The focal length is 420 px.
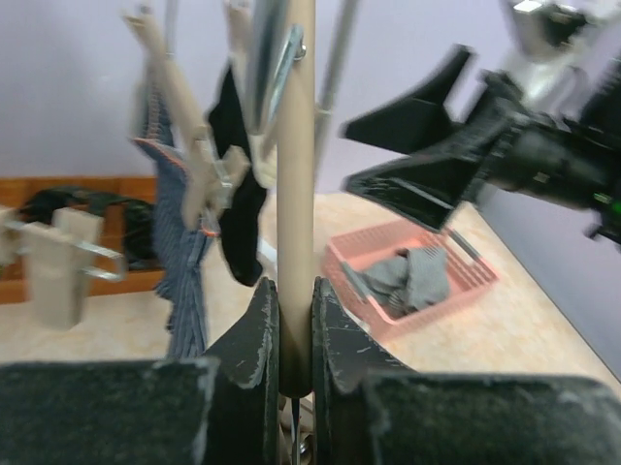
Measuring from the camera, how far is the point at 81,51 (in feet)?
2.137

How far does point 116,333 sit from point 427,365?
2.177 ft

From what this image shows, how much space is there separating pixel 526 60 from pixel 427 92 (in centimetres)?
8.6

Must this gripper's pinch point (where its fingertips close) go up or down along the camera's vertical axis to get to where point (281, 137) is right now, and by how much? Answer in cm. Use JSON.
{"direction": "up", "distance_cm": 4.4}

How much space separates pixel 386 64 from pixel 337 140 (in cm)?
18.8

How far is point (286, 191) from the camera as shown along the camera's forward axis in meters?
0.111

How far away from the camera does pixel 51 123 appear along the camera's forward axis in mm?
720

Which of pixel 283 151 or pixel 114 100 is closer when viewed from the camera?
pixel 283 151

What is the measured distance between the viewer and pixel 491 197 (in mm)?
1170

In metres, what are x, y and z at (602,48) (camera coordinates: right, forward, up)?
(0.600, 0.870, 0.379)

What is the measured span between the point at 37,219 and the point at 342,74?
609mm

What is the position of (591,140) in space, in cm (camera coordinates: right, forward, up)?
(20.9, 31.5, 6.8)

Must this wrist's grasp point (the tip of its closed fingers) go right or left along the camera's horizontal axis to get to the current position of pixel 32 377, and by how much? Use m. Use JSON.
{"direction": "left", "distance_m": 0.018}

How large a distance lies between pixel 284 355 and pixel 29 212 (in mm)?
754

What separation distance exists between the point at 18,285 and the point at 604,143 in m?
0.735

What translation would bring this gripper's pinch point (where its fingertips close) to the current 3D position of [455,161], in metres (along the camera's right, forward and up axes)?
(0.101, 0.133, 0.067)

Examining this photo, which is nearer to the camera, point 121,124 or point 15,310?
point 15,310

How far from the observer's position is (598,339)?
880 mm

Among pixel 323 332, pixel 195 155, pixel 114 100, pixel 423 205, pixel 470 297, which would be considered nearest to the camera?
pixel 323 332

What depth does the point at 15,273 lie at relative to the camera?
641 mm

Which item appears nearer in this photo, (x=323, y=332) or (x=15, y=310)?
(x=323, y=332)

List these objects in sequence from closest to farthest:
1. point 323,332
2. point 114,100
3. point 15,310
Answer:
point 323,332 < point 15,310 < point 114,100

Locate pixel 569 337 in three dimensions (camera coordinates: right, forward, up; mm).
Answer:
(527, 863, -215)

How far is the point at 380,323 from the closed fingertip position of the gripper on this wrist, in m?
0.577

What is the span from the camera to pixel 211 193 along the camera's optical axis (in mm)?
237

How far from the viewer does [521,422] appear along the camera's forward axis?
3.1 centimetres

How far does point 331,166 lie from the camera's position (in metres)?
0.977
